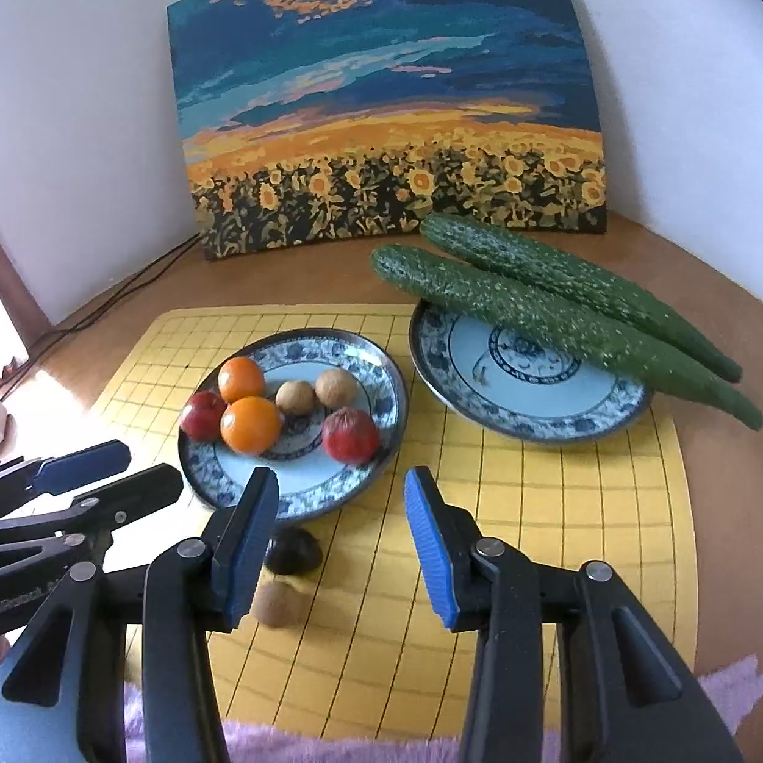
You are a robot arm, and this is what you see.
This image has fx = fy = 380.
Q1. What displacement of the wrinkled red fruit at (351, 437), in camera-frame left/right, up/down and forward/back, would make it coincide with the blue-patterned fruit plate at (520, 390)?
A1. 104 mm right / 22 mm up / 27 mm forward

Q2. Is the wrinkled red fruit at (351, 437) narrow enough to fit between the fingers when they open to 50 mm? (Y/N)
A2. Y

